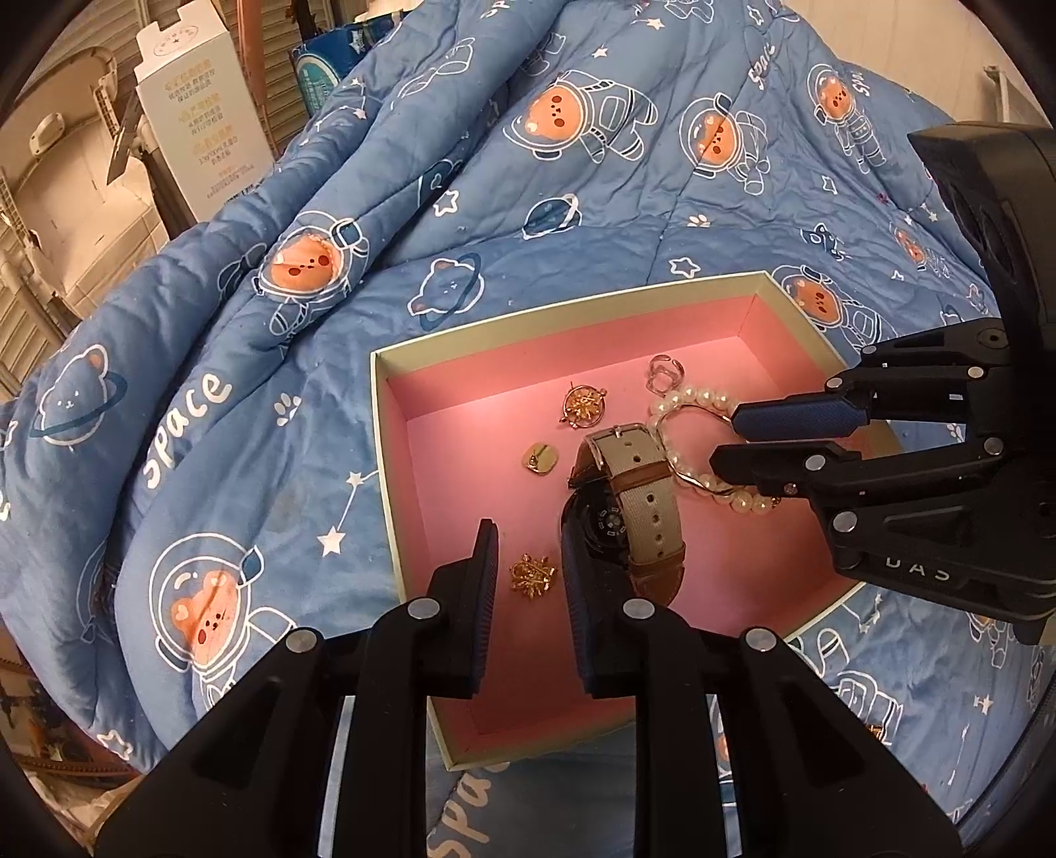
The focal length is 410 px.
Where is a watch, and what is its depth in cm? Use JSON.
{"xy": [633, 488], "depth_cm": 10.8}
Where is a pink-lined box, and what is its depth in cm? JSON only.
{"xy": [390, 462], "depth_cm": 13.5}
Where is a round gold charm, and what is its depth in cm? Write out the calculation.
Location: (585, 406)
Opposite edges: (562, 403), (605, 410)
Size in the image = √((605 - 562)² + (410 - 403)²) = 44 px
Actual size ≈ 2.0 cm
Distance = focal length · actual size / size in the image = 410 · 2.0 / 44 = 18.6 cm
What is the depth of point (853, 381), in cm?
11.7
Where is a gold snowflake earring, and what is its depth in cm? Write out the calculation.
Location: (533, 576)
Opposite edges: (517, 592), (549, 558)
Size in the image = √((549 - 517)² + (592 - 558)²) = 47 px
Actual size ≈ 1.8 cm
Distance = focal length · actual size / size in the image = 410 · 1.8 / 47 = 15.7 cm
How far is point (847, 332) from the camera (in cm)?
21.3
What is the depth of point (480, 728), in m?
0.116
